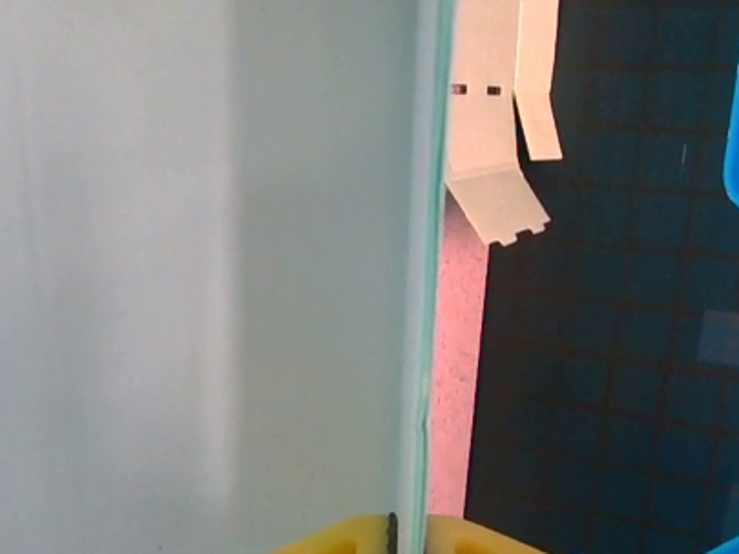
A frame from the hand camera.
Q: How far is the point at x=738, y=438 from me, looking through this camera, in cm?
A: 44.4 cm
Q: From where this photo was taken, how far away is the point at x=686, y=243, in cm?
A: 44.1 cm
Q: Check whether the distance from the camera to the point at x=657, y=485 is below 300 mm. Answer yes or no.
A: no
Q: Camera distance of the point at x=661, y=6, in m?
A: 0.429 m
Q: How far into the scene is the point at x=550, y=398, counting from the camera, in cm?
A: 49.0 cm
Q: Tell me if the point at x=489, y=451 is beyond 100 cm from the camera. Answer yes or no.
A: no
